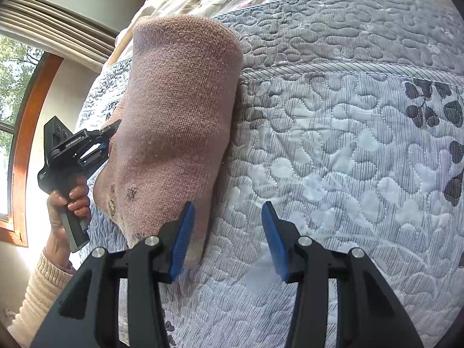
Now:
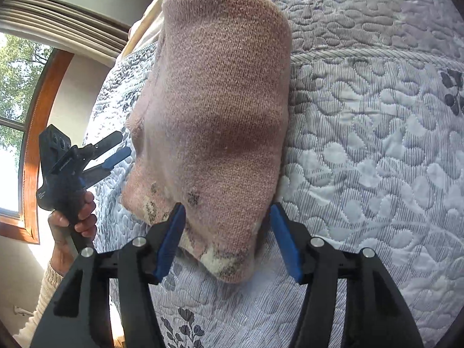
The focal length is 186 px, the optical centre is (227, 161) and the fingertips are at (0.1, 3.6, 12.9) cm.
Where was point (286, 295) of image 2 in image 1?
[238, 295]
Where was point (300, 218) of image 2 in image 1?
[247, 226]
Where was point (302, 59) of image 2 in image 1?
[262, 76]
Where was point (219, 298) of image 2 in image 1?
[182, 296]
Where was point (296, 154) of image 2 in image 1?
[247, 167]
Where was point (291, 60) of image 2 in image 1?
[252, 76]
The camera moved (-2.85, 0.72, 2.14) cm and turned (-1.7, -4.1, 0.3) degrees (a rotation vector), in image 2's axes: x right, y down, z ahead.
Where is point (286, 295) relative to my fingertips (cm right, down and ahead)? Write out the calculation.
Match in image 1: (238, 295)
Lens distortion: too large to triangulate
Estimated depth ~ 12.0 cm
Right of the camera ~ 4.9 cm
Down from the camera ~ 11.3 cm
Offset = (right, down, depth) - fingertips = (4.9, 11.3, 12.0) - (0.1, 3.6, 12.9) = (4.8, 7.7, -0.9) cm
Is that point where the fingertips would close? no
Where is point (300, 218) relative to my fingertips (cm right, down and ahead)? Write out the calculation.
Match in image 1: (247, 226)
Lens distortion: too large to triangulate
Estimated depth ~ 13.7 cm
Right of the camera ~ 5.9 cm
Down from the camera ~ 4.6 cm
Offset = (right, down, depth) - fingertips = (5.9, 4.6, 13.7) - (0.1, 3.6, 12.9) = (5.8, 1.0, 0.8) cm
Is that point where the fingertips would close? no
